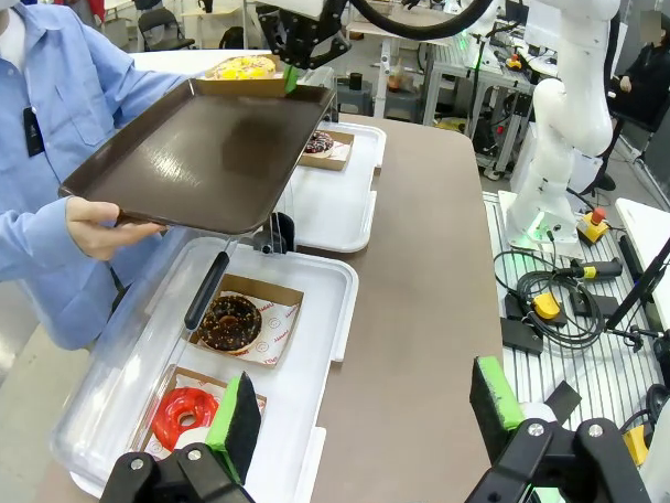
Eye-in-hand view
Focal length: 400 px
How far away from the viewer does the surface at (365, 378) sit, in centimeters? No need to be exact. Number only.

53

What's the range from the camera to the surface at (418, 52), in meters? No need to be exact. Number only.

4.09

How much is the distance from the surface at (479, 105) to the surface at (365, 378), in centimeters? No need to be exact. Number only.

234

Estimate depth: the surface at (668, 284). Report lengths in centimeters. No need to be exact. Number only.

80

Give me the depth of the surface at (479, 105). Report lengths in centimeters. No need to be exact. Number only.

237

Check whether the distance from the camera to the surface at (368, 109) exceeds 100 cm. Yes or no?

yes

